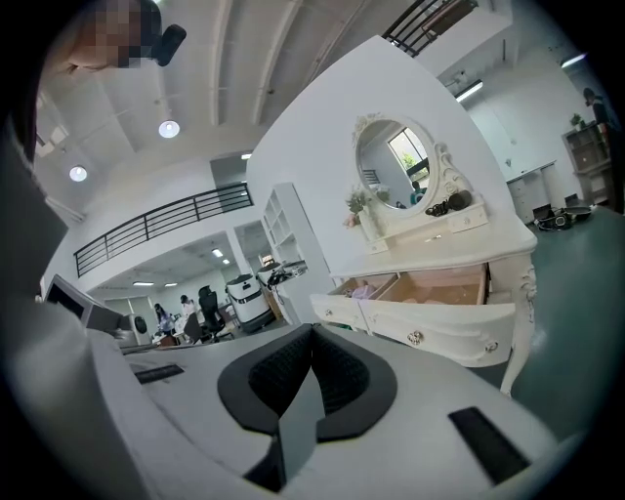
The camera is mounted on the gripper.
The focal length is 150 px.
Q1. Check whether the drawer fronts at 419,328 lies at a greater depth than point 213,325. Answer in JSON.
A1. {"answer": false}

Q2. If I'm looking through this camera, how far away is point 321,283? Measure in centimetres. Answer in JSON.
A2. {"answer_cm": 170.5}

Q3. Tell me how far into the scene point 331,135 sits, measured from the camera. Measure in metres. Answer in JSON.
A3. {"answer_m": 1.006}

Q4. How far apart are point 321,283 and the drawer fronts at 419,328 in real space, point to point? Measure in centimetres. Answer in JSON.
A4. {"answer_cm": 147.0}

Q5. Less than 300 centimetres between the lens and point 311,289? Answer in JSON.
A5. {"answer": true}

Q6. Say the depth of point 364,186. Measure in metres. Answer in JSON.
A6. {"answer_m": 0.953}

